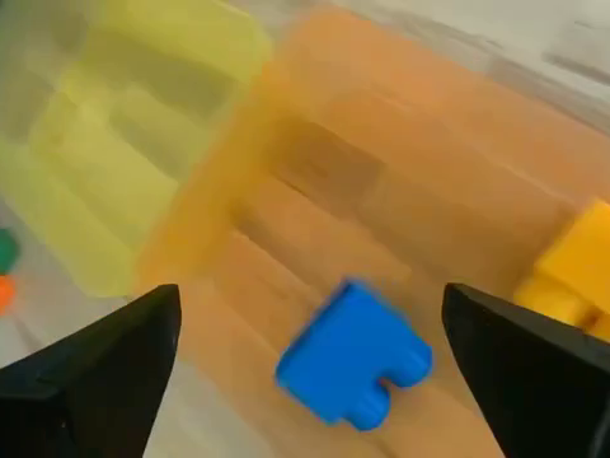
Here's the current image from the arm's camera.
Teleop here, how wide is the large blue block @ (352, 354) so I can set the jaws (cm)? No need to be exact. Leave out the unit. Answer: 6
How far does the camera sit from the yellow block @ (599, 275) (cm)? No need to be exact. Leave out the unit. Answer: 17
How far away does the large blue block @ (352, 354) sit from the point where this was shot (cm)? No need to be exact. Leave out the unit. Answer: 20
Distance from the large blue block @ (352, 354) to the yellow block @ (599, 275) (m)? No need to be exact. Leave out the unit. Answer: 0.11
